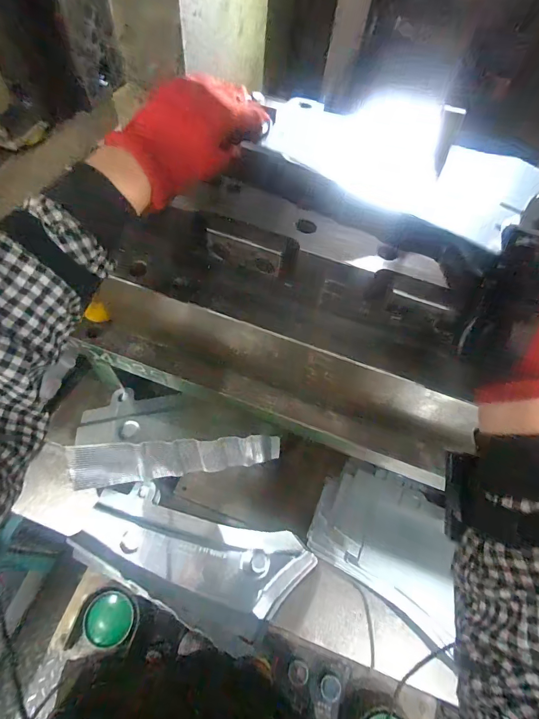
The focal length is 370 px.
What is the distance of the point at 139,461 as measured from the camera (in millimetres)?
504

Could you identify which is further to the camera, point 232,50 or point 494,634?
point 232,50

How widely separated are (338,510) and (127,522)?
0.995 ft

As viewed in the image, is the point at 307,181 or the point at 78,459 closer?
the point at 307,181

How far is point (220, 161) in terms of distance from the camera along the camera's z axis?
12.39 inches

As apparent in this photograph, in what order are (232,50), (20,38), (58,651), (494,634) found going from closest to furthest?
(494,634), (20,38), (58,651), (232,50)

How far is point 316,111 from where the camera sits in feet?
1.302

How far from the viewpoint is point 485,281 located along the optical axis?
0.926ft

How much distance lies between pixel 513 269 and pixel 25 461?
0.367 meters

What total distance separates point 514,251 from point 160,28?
2.718 ft

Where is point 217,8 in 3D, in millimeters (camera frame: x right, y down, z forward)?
(-114, -768, 809)

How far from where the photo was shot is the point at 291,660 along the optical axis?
1.788 feet

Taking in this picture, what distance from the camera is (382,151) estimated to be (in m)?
0.397

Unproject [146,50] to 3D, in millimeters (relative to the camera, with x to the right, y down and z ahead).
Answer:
(-253, -633, 759)

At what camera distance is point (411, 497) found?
1.752 feet

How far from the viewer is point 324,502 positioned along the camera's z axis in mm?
541

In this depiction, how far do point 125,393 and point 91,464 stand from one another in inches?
4.68

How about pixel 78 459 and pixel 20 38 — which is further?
pixel 78 459

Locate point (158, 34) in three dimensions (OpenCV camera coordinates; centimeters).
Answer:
(-21.9, -64.3, 73.3)

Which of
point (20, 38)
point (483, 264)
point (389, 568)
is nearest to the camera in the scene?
point (483, 264)

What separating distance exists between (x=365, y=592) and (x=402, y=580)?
0.098 metres

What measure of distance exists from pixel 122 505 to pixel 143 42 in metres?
0.881

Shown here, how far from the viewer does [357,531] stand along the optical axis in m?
0.506
